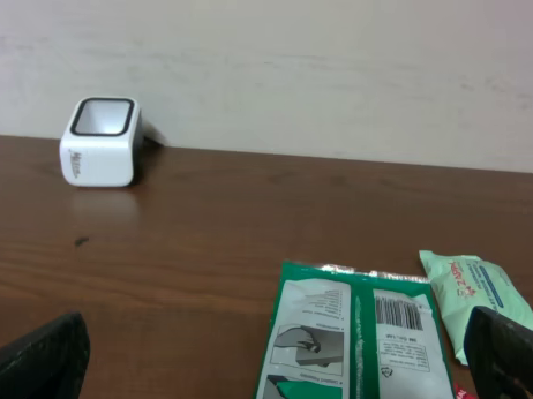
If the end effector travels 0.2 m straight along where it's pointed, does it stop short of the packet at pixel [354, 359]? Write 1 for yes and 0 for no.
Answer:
0
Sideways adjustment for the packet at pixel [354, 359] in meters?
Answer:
right: 0.060 m
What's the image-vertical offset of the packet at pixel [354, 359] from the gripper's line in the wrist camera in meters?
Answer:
down: 0.141 m
